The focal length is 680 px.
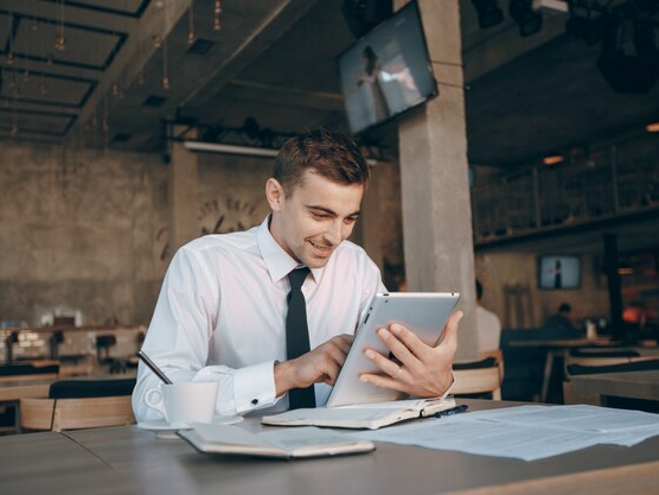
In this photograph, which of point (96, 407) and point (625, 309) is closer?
point (96, 407)

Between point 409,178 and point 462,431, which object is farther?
point 409,178

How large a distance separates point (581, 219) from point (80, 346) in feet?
29.2

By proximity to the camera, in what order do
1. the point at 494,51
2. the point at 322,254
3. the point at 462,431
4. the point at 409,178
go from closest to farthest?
the point at 462,431 < the point at 322,254 < the point at 409,178 < the point at 494,51

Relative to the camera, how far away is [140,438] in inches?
46.1

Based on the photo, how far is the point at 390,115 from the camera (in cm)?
536

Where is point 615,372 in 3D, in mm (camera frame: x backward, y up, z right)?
(-2350, -431, 990)

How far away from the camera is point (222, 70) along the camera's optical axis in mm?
8745

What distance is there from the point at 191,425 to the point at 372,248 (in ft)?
40.4

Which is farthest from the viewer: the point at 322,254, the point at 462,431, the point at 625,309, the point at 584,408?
the point at 625,309

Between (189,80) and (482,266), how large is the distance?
9186 millimetres

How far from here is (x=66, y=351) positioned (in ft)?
34.5

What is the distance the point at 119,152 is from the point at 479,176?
796cm

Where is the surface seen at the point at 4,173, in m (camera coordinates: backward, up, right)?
(-12.06, 1.30, -5.77)

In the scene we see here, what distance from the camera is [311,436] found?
3.30 feet

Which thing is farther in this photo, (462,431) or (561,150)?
(561,150)

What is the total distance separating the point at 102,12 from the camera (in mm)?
7821

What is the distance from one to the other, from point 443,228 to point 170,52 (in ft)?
14.1

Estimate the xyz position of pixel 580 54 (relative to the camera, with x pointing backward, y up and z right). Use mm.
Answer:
(-9018, 2565, 3328)

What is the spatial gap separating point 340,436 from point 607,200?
43.2 ft

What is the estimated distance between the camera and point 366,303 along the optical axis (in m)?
2.04

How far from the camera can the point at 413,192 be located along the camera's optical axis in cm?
523

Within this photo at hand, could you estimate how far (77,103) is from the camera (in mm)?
10483
